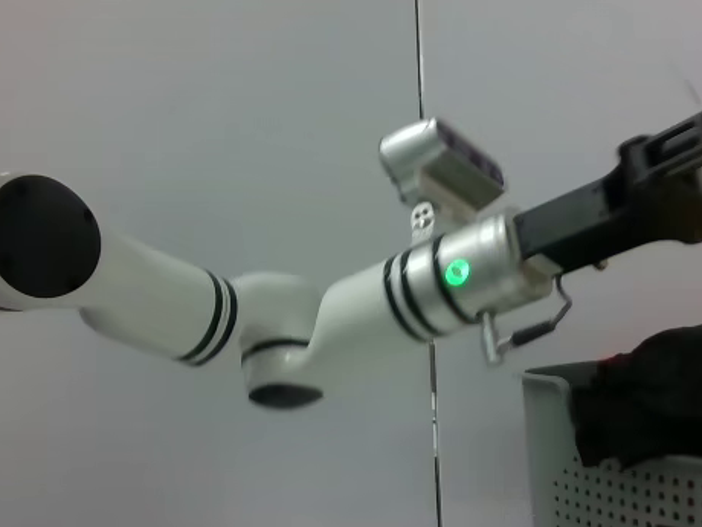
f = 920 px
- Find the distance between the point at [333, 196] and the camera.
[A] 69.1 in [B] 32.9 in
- [B] 32.9 in
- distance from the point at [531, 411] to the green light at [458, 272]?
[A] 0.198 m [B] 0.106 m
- [A] 0.198 m
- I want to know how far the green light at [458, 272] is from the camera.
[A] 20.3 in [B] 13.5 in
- [A] 20.3 in
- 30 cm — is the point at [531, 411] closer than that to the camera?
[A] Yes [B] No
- [B] No
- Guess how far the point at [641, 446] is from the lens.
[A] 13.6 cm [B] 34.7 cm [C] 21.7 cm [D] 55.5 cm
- [D] 55.5 cm
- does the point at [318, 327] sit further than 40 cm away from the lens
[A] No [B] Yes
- [B] Yes
